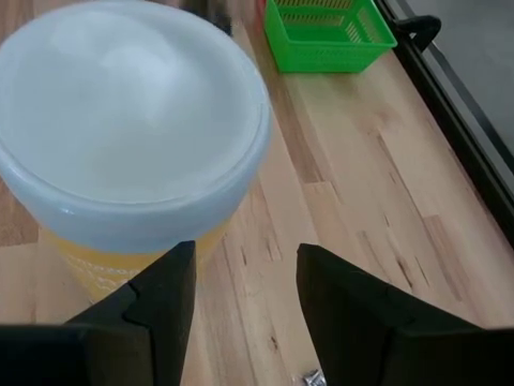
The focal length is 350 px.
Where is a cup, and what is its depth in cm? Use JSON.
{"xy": [123, 105], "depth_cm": 12.5}
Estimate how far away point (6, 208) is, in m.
0.313
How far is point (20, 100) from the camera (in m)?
0.117
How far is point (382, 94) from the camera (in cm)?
47.2
